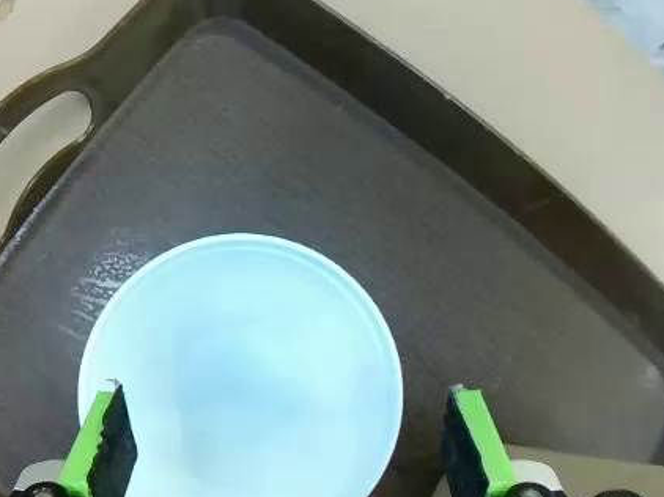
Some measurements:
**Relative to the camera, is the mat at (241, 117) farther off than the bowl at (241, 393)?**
Yes

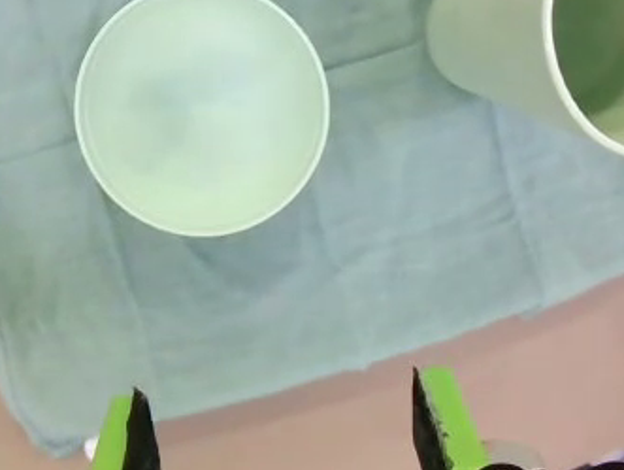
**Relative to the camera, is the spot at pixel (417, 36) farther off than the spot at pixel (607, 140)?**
Yes

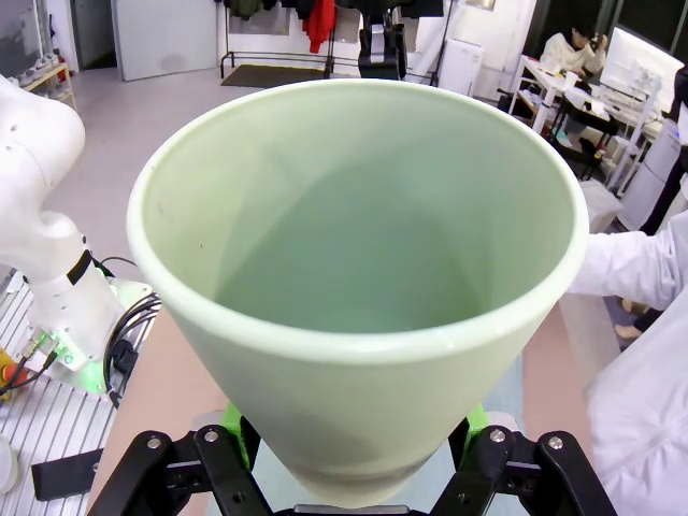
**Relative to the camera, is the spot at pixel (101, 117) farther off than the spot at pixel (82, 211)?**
Yes

